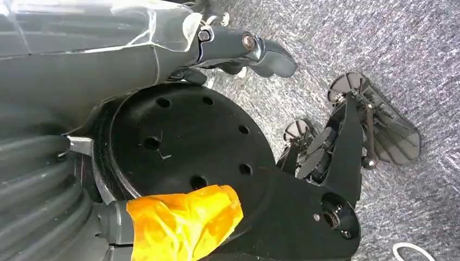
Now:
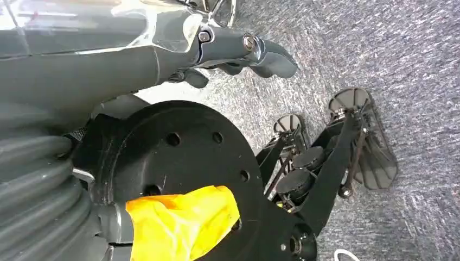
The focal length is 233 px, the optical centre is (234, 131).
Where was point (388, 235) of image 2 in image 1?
[442, 208]
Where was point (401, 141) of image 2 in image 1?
[411, 106]
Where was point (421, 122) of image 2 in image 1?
[422, 80]
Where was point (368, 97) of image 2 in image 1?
[361, 77]
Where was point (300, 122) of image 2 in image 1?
[307, 124]
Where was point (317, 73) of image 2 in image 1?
[306, 74]
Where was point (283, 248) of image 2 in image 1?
[317, 218]
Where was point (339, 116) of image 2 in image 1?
[340, 101]
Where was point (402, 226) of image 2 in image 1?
[452, 193]
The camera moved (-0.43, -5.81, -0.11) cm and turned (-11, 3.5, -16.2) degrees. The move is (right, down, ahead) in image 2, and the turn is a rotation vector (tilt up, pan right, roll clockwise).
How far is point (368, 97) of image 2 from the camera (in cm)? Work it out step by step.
Same point in image 1: (361, 77)
Lens distortion: small
With the camera's turn undone = (361, 77) rotated by (11, -3.5, 16.2) degrees = (365, 68)
Parallax in y = 68 - 97 = -29 px
Pixels from centre = 68 - 131 = -63 px
Depth = (focal length * move down - pixels from centre * move ahead) / parallax = (233 * (-5.81) - (-63) * (-0.11)) / (-29) = (-1353.73 - 6.93) / (-29) = -1360.66 / (-29) = 46.9 cm
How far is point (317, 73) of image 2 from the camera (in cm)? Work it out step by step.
Same point in image 1: (306, 74)
Lens distortion: small
With the camera's turn undone = (306, 74) rotated by (11, -3.5, 16.2) degrees = (314, 48)
Parallax in y = 48 - 73 = -25 px
Pixels from centre = 48 - 131 = -83 px
Depth = (focal length * move down - pixels from centre * move ahead) / parallax = (233 * (-5.81) - (-83) * (-0.11)) / (-25) = (-1353.73 - 9.13) / (-25) = -1362.86 / (-25) = 54.5 cm
